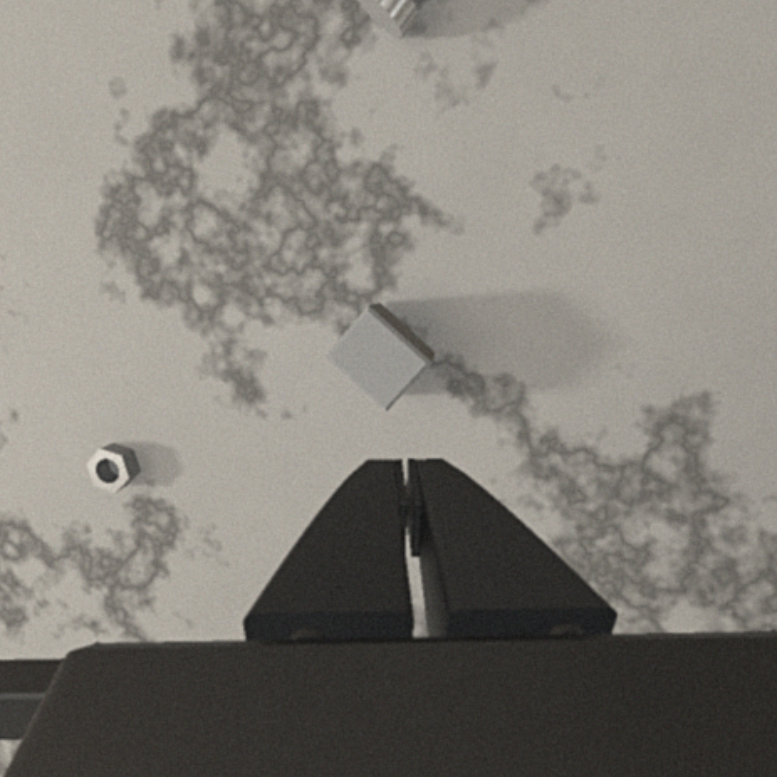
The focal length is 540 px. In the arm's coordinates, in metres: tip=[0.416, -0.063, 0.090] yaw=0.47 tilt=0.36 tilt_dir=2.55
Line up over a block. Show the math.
Block: pixel (381, 354)
Where the gripper would land: (429, 390)
Gap right in the image ≈ -0.016 m
Gap up in the image ≈ 0.019 m
Image right, in the arm's axes = (cos(yaw), sin(yaw)) = (cos(0.47), sin(0.47)) = (0.892, 0.453)
Image up, in the arm's axes = (-sin(yaw), cos(yaw)) = (-0.453, 0.892)
Move = gap right × image right + gap up × image up = -0.016 × (0.892, 0.453) + 0.019 × (-0.453, 0.892) = (-0.023, 0.010) m
Goal = tip + move = (0.416, -0.063) + (-0.023, 0.010) = (0.393, -0.053) m
Distance to move = √((-0.023)² + 0.010²) = 0.025 m
Lined up already (within 0.02 m)? 0.025 ≥ 0.02, so no
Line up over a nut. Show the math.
Nut: pixel (104, 470)
Where the gripper would land: (429, 390)
Gap right in the image ≈ -0.155 m
Gap up in the image ≈ -0.042 m
Image right, in the arm's axes = (cos(yaw), sin(yaw)) = (cos(0.47), sin(0.47)) = (0.892, 0.453)
Image up, in the arm's axes = (-sin(yaw), cos(yaw)) = (-0.453, 0.892)
Move = gap right × image right + gap up × image up = -0.155 × (0.892, 0.453) + (-0.042) × (-0.453, 0.892) = (-0.119, -0.108) m
Goal = tip + move = (0.416, -0.063) + (-0.119, -0.108) = (0.297, -0.171) m
Distance to move = √((-0.119)² + (-0.108)²) = 0.161 m
Lined up already (within 0.02 m)? 0.161 ≥ 0.02, so no
